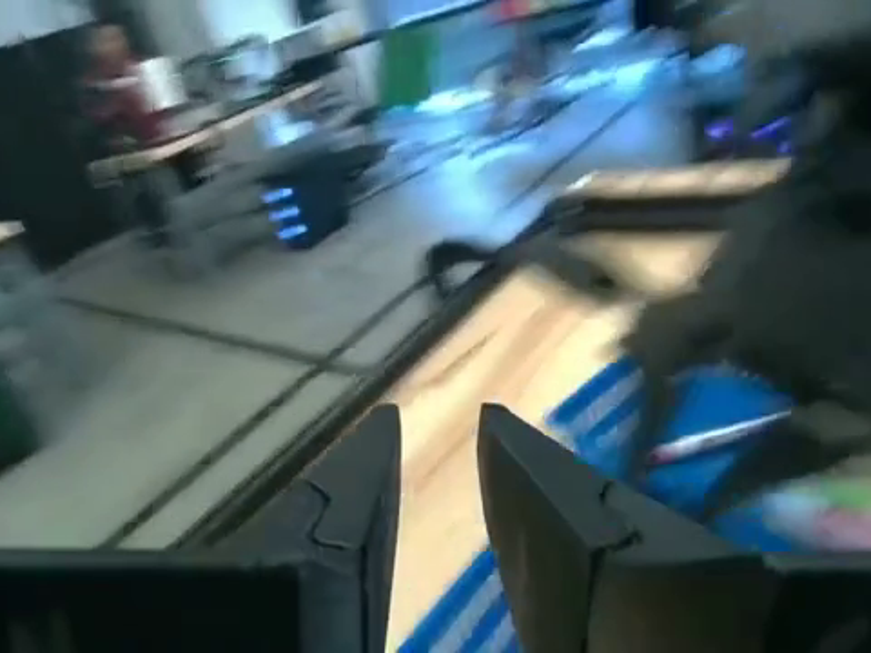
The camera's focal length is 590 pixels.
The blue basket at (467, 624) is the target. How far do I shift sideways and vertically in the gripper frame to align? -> right 2.6 centimeters and down 16.7 centimeters
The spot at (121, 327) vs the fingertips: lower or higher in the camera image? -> higher
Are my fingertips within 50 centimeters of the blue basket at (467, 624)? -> yes
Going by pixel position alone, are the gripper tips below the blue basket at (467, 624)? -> no
